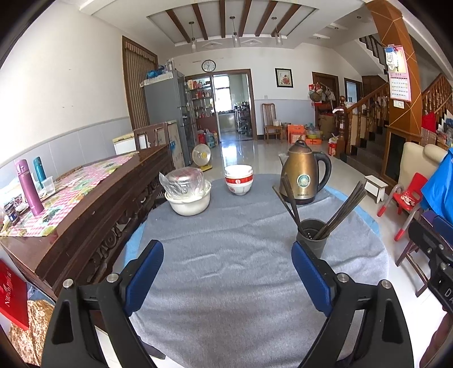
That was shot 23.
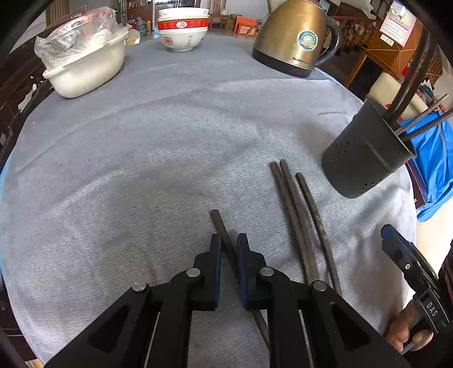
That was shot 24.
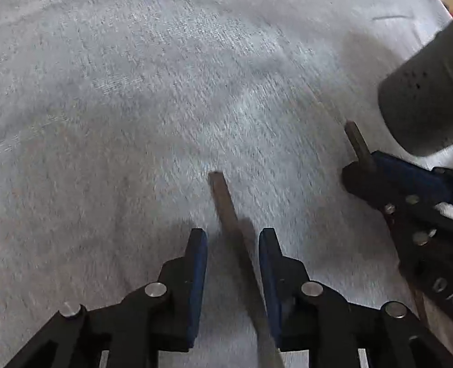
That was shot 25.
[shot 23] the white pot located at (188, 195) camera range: 0.598 meters.
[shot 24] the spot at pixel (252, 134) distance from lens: 0.186 meters.
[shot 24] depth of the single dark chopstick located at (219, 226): 0.135 meters.
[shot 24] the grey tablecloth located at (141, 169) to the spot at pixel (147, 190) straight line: 0.024 meters.
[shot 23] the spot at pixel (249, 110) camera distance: 4.530 meters.
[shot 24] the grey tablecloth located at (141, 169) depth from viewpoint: 0.147 meters.
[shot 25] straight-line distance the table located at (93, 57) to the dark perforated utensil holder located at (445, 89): 0.218 meters.
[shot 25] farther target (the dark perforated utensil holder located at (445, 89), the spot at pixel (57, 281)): The dark perforated utensil holder located at (445, 89).
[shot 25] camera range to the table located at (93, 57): 0.140 meters.
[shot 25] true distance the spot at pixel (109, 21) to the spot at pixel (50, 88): 0.061 meters.
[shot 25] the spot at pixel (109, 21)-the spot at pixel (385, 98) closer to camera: The spot at pixel (109, 21).
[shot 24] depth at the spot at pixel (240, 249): 0.104 meters.
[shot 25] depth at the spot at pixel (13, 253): 0.104 meters.
